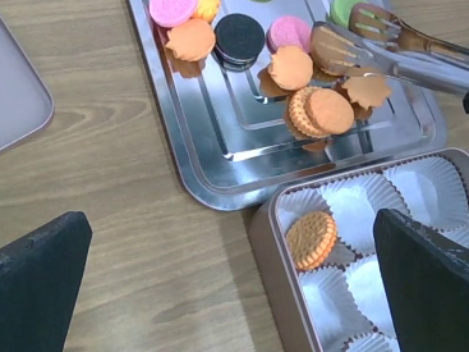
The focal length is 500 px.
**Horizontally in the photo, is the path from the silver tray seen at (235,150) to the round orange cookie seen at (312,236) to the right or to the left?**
right

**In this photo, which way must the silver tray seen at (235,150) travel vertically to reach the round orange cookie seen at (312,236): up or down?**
down

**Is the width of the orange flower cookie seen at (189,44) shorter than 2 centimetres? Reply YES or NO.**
NO

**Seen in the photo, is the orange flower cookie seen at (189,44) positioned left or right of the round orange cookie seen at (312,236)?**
left

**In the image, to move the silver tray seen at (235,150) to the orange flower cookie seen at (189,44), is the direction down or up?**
up

